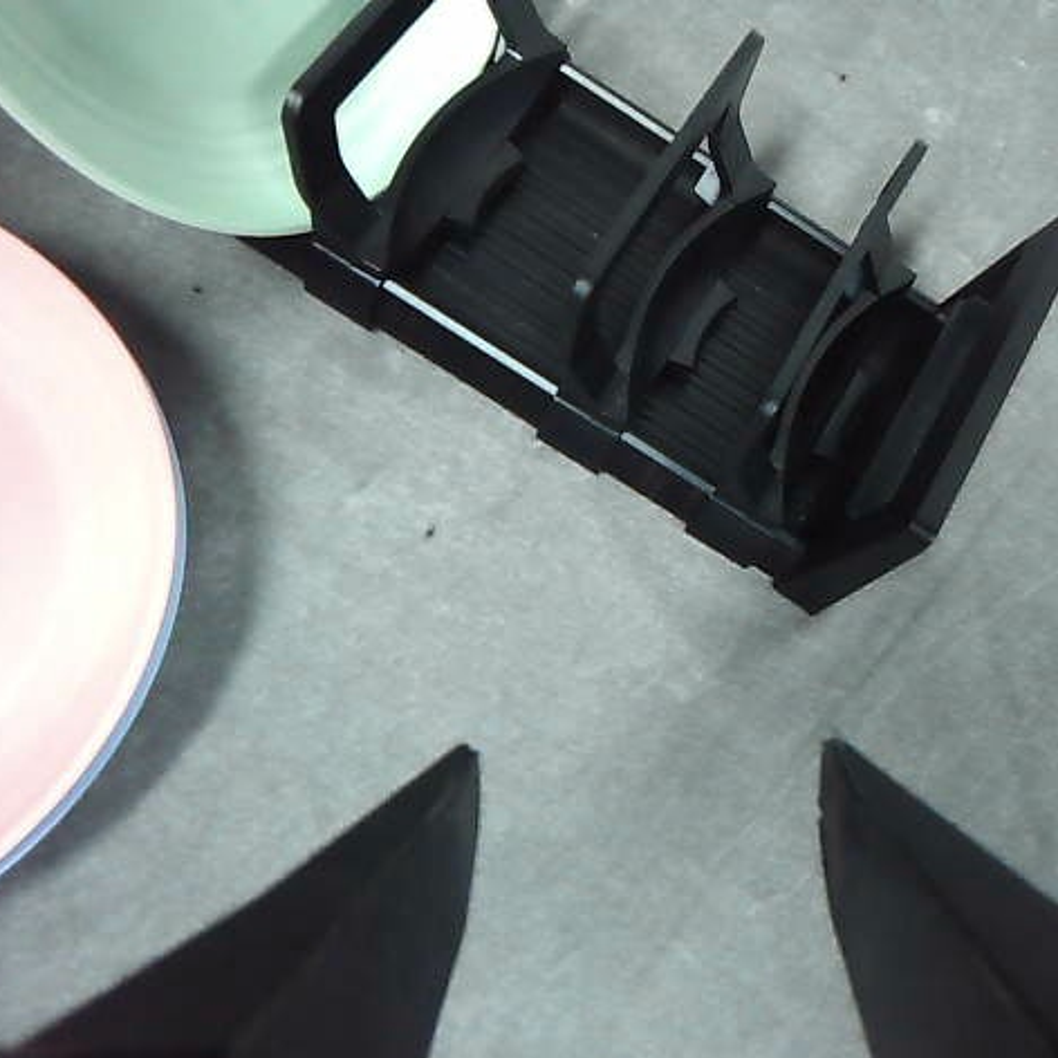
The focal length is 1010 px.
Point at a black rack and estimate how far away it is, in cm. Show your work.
Pixel: (601, 267)
Edges: (319, 60), (982, 435)
Size in the image = √((982 − 319)² + (435 − 60)²) = 762 px
Physical size ≈ 19.2 cm
Distance from the camera = focal length × physical size / size in the image = 1010 × 19.2 / 762 = 25.4 cm
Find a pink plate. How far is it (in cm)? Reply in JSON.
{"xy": [50, 483], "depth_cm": 27.7}
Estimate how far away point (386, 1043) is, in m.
0.091
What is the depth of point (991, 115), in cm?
40.1
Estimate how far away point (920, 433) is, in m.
0.286
